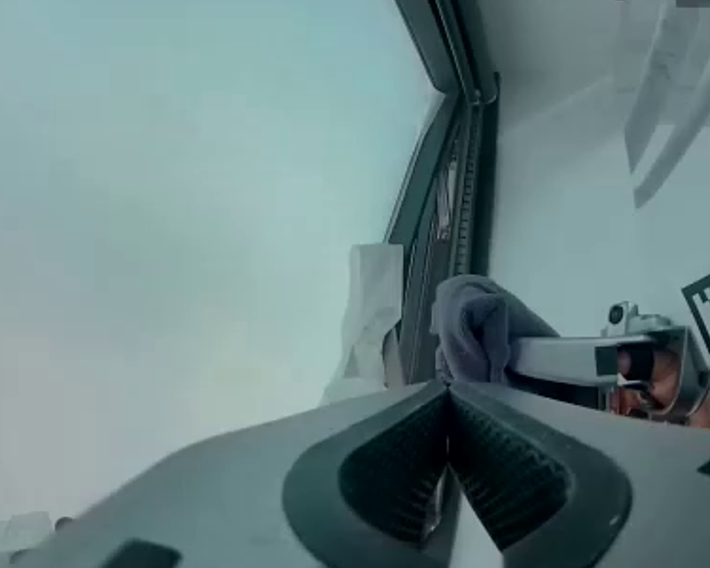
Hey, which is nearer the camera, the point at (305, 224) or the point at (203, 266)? the point at (203, 266)
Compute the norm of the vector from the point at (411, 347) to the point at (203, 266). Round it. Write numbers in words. thirty-three centimetres
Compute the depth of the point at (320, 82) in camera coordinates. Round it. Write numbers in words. thirty-one centimetres
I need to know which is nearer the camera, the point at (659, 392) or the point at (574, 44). the point at (659, 392)
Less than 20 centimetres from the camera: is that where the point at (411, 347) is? no
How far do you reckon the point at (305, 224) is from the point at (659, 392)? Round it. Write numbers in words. thirty-nine centimetres
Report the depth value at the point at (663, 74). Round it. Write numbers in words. thirty-eight centimetres
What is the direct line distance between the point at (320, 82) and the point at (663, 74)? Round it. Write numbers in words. one hundred two centimetres
